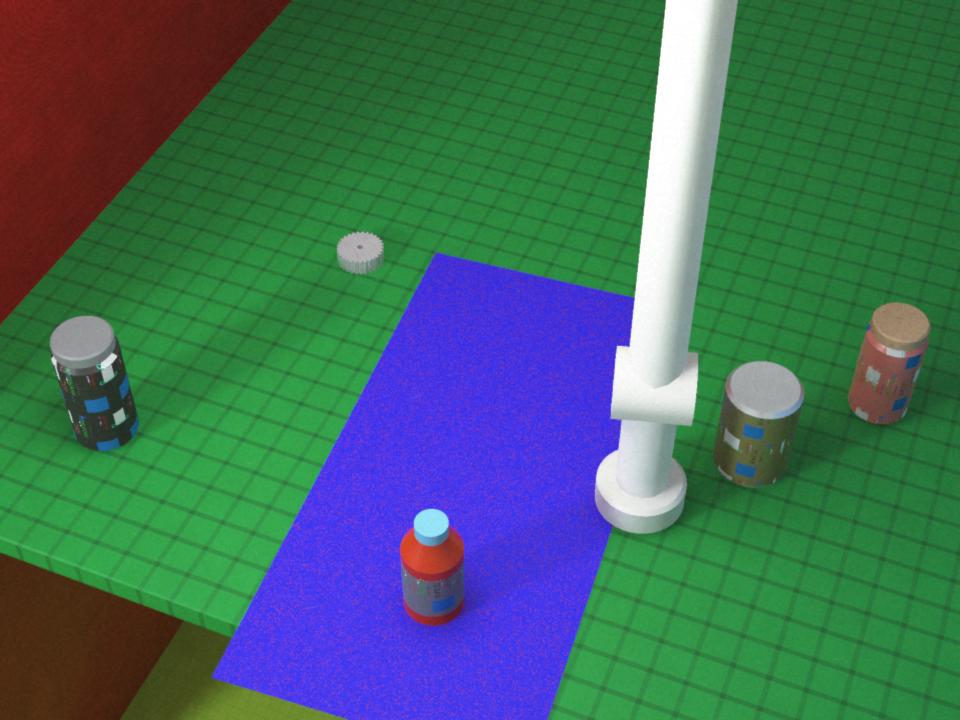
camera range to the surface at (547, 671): 1.3 meters
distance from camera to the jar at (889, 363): 1.4 meters
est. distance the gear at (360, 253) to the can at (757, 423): 0.5 meters
